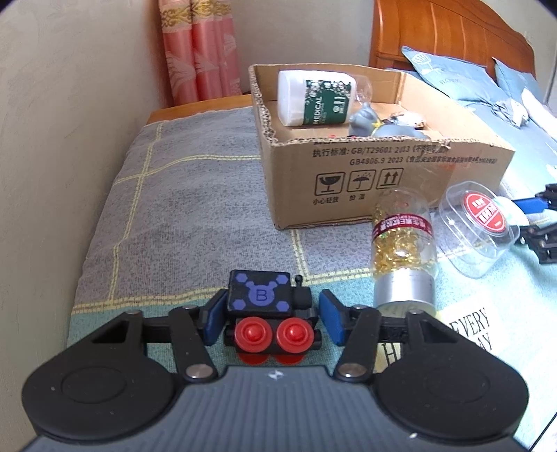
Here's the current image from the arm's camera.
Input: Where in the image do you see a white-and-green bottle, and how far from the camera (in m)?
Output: (x=315, y=99), 0.25 m
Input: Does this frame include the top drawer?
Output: No.
